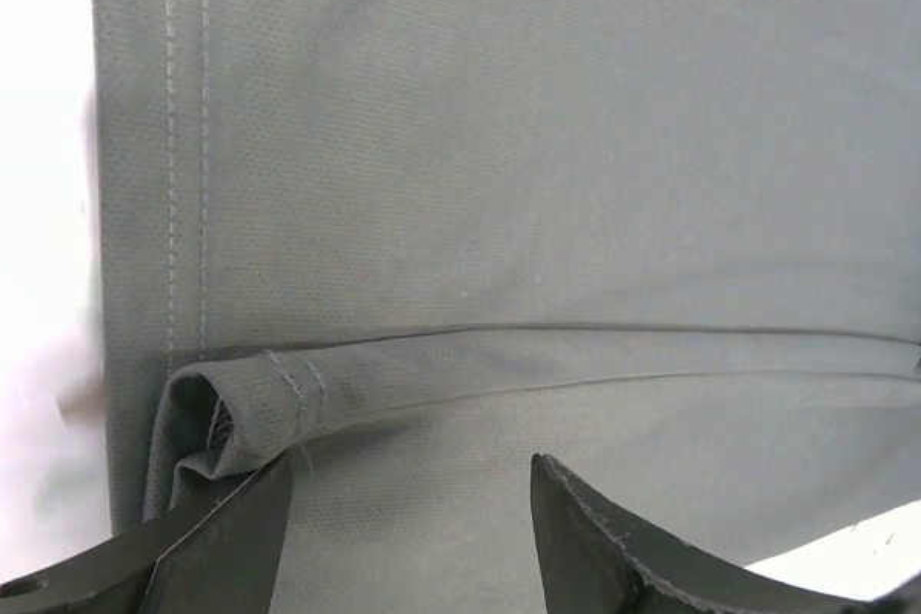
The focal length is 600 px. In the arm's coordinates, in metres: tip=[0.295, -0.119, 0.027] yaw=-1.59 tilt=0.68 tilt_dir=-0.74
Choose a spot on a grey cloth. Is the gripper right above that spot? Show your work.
Grey cloth: pixel (452, 236)
Spot straight below the gripper: (379, 435)
Error right in the picture: about 0.023 m
Error up in the picture: about 0.052 m
Picture right, in the arm's axes = (cos(yaw), sin(yaw)) = (cos(-1.59), sin(-1.59)) = (-0.019, -1.000)
Picture up, in the arm's axes = (-sin(yaw), cos(yaw)) = (1.000, -0.019)
Move = error right * picture right + error up * picture up = 0.023 * (-0.019, -1.000) + 0.052 * (1.000, -0.019) = (0.052, -0.024) m
New position = tip + move = (0.295, -0.119) + (0.052, -0.024) = (0.347, -0.143) m
Distance to move = sqrt(0.052^2 + (-0.024)^2) = 0.057 m
Lined up (within 0.02 m)? 0.057 >= 0.02, so no
